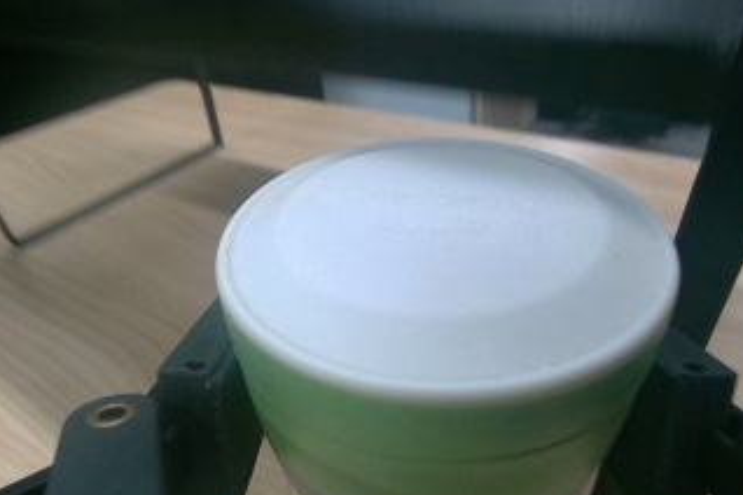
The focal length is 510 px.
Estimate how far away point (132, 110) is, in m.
0.577
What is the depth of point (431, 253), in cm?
6.0
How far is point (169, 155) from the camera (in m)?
0.465
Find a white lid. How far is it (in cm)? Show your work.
Position in the image: (447, 269)
Edge pixels: (218, 270), (676, 270)
Apparent size = 676 - 218 = 458 px
Actual size: about 5.3 cm
Distance from the camera = focal length * actual size / apparent size = 510 * 5.3 / 458 = 5.9 cm
